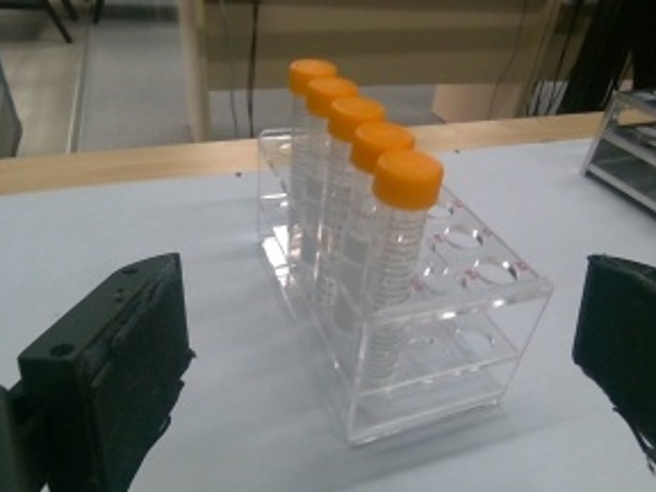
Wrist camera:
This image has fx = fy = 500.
width (the orange cap at pixel x=408, y=174) (centimetres) = 2
lens-to-orange cap at pixel x=408, y=174 distance (centimetres) = 15
